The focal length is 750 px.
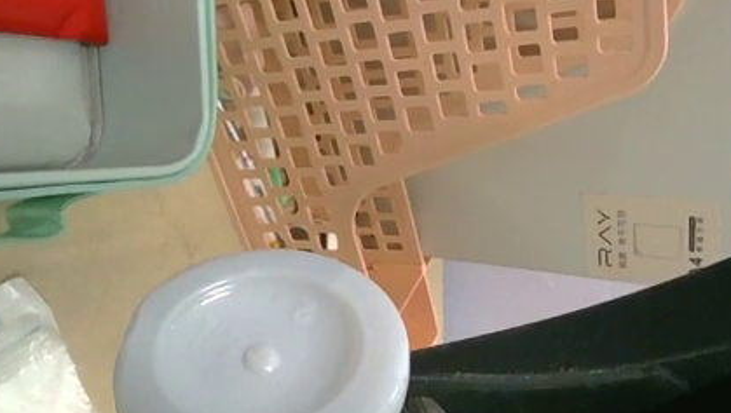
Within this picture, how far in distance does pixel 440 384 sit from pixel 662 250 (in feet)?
1.118

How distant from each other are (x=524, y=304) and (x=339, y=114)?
499 millimetres

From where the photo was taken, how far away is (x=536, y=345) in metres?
0.160

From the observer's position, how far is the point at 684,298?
156mm

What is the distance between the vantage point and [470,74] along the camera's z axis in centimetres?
38.6

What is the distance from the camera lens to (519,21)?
1.185ft

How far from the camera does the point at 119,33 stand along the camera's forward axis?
0.381 metres

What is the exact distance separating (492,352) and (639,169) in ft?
1.040

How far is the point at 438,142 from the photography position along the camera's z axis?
1.356 feet

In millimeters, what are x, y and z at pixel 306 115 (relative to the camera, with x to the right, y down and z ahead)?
(-35, -51, 441)

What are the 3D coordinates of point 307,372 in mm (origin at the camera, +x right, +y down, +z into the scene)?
(-9, 24, 108)

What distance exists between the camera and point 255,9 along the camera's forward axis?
16.55 inches

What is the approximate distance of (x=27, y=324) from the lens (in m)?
0.353

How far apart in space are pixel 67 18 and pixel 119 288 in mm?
147

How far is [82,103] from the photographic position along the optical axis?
1.245ft

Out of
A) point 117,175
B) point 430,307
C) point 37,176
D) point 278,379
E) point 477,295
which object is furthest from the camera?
point 477,295

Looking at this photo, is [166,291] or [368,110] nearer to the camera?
[166,291]

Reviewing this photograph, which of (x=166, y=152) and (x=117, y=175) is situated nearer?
(x=117, y=175)

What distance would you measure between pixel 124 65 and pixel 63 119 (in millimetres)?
41

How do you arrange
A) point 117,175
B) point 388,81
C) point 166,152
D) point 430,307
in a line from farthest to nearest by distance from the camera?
point 430,307 → point 388,81 → point 166,152 → point 117,175

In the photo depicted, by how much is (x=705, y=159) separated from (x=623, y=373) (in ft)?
1.014

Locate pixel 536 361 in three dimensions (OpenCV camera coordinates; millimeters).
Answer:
(36, 33, 157)
